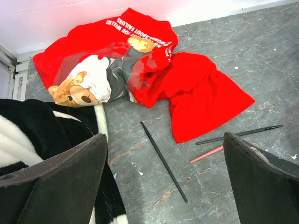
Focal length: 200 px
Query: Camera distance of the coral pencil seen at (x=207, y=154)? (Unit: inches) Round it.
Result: Approx. 14 in
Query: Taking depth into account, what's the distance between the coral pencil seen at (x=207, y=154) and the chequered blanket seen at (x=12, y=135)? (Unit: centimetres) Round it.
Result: Approx. 28 cm
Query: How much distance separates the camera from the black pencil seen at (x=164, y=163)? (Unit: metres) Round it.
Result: Approx. 0.36 m
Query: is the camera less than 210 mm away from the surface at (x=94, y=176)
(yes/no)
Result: Yes
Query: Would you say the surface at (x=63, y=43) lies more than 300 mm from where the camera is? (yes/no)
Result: Yes
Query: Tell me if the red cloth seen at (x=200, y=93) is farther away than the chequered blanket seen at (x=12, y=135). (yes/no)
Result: Yes
